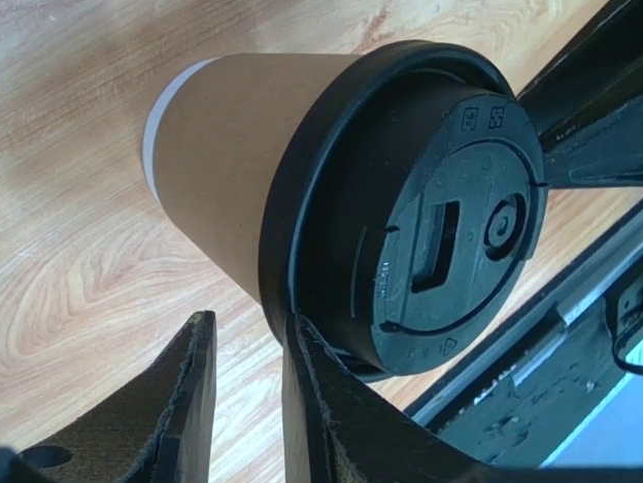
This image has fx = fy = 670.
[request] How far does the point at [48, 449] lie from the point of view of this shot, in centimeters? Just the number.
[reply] 7.3
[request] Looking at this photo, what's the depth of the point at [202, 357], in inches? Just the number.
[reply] 4.5
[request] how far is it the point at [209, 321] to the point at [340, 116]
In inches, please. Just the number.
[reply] 2.0
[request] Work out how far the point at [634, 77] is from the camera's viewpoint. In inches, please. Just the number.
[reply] 6.4
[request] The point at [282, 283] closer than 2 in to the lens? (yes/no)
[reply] no
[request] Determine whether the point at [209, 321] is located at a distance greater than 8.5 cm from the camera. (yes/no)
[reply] yes
